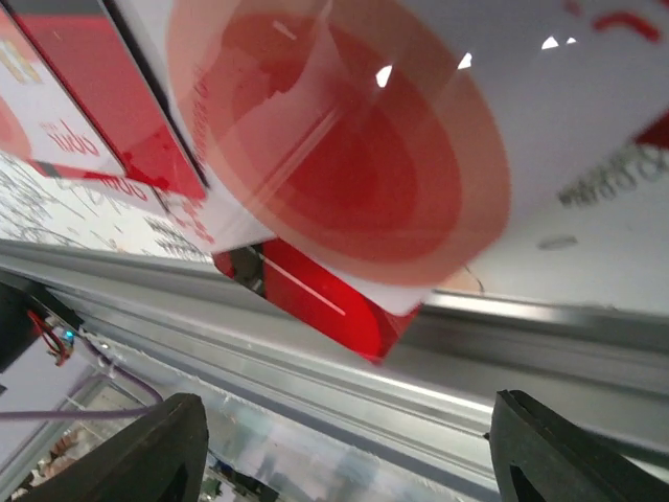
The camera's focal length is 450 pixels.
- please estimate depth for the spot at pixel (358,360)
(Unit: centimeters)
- 12.4 cm
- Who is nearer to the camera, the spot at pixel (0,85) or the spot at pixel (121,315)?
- The spot at pixel (0,85)
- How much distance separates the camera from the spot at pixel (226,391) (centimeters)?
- 24.2 cm
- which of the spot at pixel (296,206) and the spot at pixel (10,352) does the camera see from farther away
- The spot at pixel (10,352)
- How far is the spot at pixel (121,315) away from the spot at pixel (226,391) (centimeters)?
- 7.6 cm
